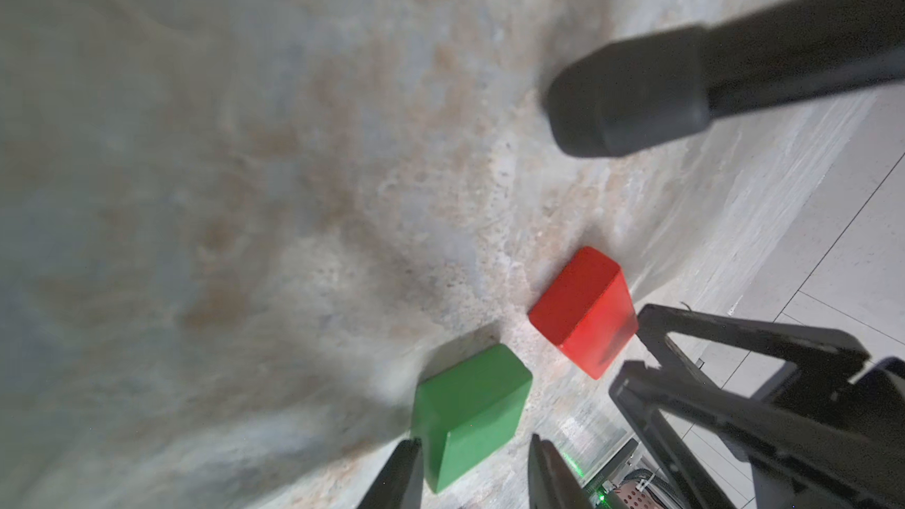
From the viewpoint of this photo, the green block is 3 inches away.
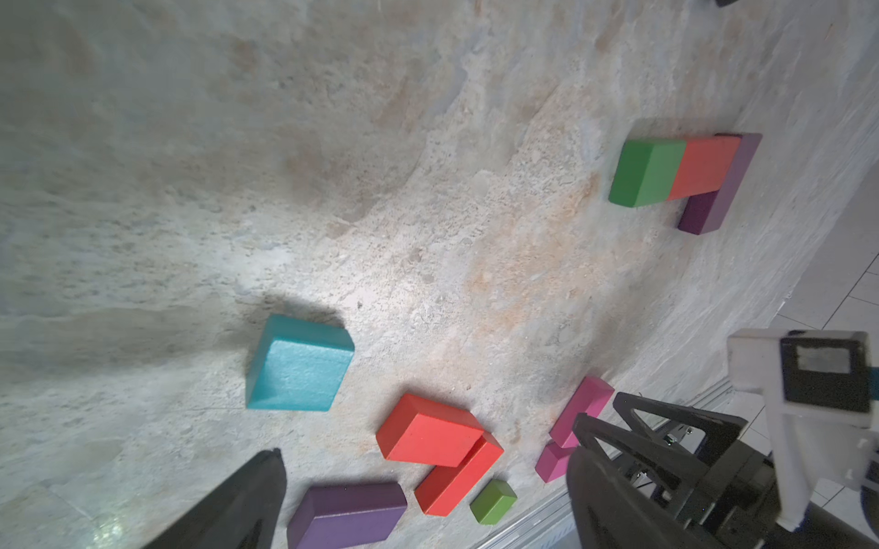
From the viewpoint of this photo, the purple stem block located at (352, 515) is 6 inches away.
